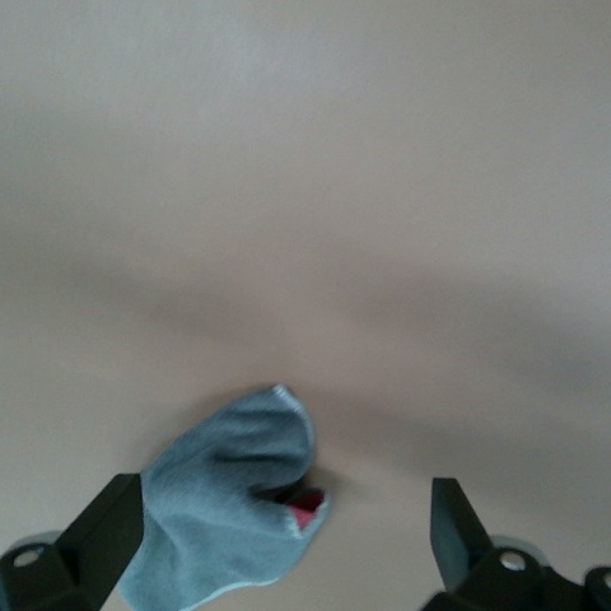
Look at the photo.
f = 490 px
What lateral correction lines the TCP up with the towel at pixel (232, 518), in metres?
That's 0.039 m to the left.
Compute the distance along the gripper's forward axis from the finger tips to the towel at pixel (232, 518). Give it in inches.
About 4.0 in.
